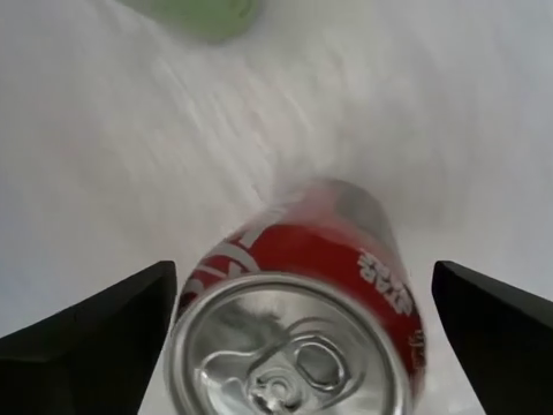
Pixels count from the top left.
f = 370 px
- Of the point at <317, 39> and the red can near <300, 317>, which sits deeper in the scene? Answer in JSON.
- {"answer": "point at <317, 39>"}
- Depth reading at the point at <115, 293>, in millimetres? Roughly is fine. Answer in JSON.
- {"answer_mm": 80}
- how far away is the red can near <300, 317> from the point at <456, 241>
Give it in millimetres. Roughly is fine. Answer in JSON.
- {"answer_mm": 129}
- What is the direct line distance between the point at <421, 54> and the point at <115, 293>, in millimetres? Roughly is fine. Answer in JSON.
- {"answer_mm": 163}
